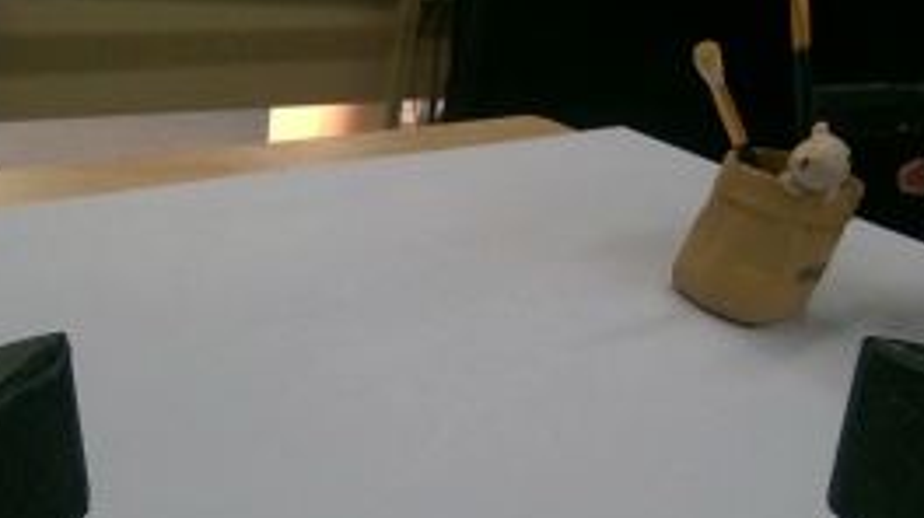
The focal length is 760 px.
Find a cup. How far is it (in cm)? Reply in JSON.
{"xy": [757, 250], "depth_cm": 38.9}
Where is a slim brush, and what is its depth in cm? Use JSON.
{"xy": [736, 127], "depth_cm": 39.8}
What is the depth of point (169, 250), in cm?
38.0
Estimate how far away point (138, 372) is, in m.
0.292
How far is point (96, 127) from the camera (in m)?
2.431
